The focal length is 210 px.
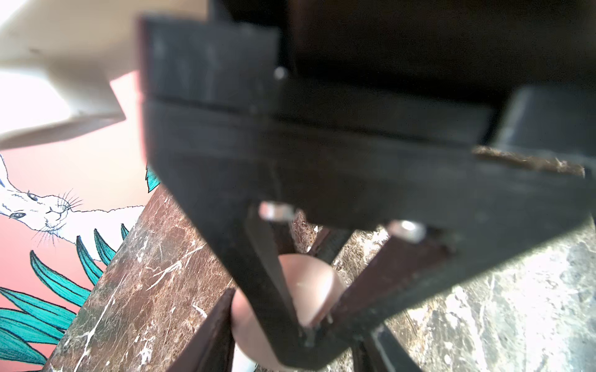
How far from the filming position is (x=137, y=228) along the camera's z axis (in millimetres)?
485

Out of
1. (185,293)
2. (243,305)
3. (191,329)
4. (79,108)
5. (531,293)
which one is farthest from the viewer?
(185,293)

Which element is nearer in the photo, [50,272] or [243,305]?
[243,305]

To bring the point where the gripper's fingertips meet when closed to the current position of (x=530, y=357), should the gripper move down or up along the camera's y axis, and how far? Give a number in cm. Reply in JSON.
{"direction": "down", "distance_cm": 8.3}

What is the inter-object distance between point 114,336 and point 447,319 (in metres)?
0.497

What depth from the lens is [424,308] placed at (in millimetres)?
208

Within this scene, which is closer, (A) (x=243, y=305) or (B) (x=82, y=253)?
(A) (x=243, y=305)

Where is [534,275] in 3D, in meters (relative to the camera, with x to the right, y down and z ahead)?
(0.218, 0.081, 0.188)

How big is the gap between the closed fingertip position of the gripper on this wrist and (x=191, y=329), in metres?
0.299

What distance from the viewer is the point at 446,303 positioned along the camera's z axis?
0.203 meters

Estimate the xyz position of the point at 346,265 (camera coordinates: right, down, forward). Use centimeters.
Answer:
(6.7, 10.0, 25.8)

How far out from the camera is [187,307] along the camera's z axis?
0.325m

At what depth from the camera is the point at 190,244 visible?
0.389m

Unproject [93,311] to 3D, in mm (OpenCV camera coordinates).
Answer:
(-390, 244, 412)

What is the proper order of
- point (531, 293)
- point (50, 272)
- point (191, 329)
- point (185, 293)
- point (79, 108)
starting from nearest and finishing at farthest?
point (79, 108)
point (531, 293)
point (191, 329)
point (185, 293)
point (50, 272)

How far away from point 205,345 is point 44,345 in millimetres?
652

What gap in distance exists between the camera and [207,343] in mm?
67

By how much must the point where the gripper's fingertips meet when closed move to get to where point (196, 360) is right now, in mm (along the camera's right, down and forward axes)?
(-27, -2, -33)

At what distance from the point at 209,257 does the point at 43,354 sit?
0.425 meters

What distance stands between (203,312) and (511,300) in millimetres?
359

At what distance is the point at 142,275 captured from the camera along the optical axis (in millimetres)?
402

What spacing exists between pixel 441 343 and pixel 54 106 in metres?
0.288

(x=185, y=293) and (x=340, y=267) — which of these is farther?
(x=185, y=293)

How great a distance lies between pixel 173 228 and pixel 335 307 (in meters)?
0.453

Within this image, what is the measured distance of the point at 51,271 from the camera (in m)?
0.422

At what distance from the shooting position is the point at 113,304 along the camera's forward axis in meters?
0.398

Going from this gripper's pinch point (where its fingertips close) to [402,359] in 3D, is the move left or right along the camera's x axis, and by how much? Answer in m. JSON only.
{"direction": "right", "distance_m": 0.032}
